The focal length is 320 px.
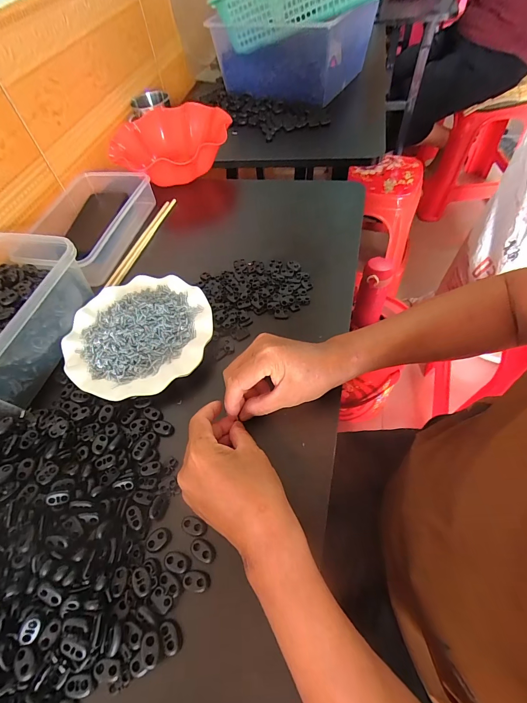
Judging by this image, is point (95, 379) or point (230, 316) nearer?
point (95, 379)

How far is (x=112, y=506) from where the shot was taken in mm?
280

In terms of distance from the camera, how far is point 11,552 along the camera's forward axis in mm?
243

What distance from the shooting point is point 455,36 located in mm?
1247

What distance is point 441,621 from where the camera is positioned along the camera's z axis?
22.9 centimetres

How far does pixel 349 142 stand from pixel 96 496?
1.413 meters

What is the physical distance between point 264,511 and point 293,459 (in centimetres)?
9.2

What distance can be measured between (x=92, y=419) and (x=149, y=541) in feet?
0.476

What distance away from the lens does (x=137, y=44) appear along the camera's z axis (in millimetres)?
735

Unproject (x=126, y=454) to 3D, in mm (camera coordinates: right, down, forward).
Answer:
(-142, 107, 315)

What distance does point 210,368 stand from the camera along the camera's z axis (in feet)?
1.266

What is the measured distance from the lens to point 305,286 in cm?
44.2

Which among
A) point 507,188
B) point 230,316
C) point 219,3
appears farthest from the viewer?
point 507,188

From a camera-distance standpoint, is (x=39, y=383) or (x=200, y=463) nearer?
(x=200, y=463)

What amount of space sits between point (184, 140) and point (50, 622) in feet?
2.556

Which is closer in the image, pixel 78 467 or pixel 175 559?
pixel 175 559

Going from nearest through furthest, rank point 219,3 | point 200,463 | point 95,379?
point 200,463
point 95,379
point 219,3

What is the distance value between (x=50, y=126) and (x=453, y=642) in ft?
2.629

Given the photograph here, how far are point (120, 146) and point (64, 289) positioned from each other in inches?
15.42

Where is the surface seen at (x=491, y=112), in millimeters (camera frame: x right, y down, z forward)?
(846, -888, 1320)

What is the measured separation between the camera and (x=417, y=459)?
0.358 m

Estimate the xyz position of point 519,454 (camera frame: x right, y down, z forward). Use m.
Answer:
(0.196, 0.082, 0.260)

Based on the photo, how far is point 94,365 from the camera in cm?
36.9
